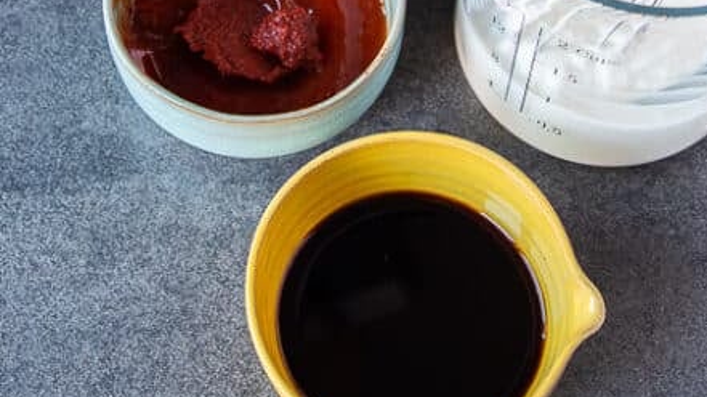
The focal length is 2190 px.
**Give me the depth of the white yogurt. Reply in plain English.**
The distance from the camera to the white yogurt comes out to 623 mm.

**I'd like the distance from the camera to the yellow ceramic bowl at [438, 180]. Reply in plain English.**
The camera is separated from the yellow ceramic bowl at [438, 180] by 631 mm.

